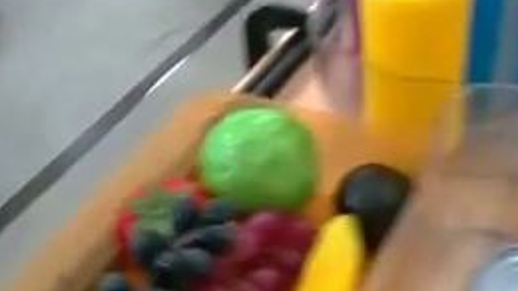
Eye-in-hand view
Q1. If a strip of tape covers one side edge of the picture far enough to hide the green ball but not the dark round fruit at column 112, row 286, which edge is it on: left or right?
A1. Right.

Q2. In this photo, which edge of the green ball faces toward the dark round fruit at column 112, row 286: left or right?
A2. Left.

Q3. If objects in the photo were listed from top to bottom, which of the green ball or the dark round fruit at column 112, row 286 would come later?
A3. The dark round fruit.

